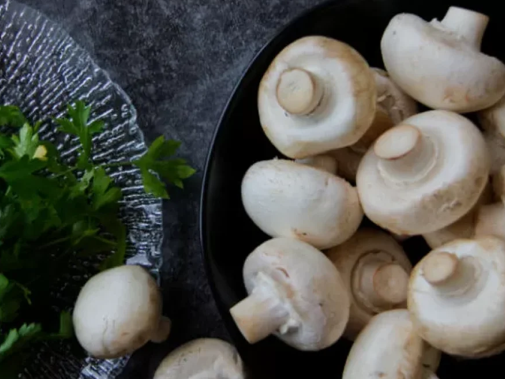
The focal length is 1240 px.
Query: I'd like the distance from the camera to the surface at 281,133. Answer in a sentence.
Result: The picture puts the surface at 281,133 at a depth of 482mm.
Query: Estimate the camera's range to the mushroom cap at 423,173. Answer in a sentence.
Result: Along the camera's viewing axis, the mushroom cap at 423,173 is 467mm out.
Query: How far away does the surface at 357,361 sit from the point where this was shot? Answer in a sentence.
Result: As far as I can tell, the surface at 357,361 is 476mm from the camera.
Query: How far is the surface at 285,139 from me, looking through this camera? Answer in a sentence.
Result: From the viewpoint of this photo, the surface at 285,139 is 481mm away.
